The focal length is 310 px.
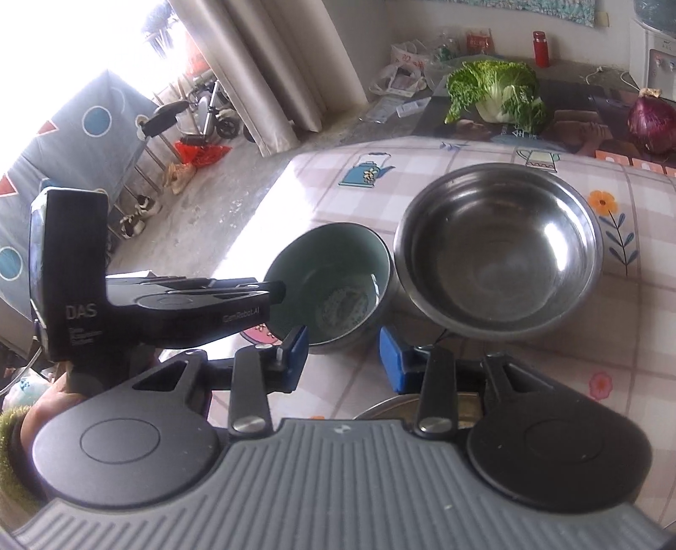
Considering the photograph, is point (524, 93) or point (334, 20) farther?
point (334, 20)

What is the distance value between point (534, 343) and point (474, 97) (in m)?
0.369

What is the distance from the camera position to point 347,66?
53.73 inches

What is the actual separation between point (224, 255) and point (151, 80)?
166.2cm

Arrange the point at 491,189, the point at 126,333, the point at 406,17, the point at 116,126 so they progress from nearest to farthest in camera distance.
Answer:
1. the point at 126,333
2. the point at 491,189
3. the point at 406,17
4. the point at 116,126

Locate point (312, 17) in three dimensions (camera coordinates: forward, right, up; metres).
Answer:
(1.168, -0.139, 1.125)

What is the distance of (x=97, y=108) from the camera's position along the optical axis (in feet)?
4.732

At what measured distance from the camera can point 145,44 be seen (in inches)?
62.02

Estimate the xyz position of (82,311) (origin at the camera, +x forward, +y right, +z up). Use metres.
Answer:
(0.107, -0.119, -0.025)

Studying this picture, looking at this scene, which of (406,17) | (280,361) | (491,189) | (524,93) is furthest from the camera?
(406,17)

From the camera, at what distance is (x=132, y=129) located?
169.8 cm

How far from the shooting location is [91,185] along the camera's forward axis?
1542 mm

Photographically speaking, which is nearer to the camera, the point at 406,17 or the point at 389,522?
the point at 389,522

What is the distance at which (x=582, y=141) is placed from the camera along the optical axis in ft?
1.146

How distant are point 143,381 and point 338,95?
1.731 metres

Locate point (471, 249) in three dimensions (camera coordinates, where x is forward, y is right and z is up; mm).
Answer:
(263, 113, 6)

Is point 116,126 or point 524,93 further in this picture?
point 116,126

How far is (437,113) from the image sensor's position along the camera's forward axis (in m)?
0.502

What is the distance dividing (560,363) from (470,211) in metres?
0.154

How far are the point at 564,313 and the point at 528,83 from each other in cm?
38.3

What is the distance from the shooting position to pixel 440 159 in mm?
363

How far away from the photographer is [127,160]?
1732 mm

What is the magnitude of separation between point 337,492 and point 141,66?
2.594m
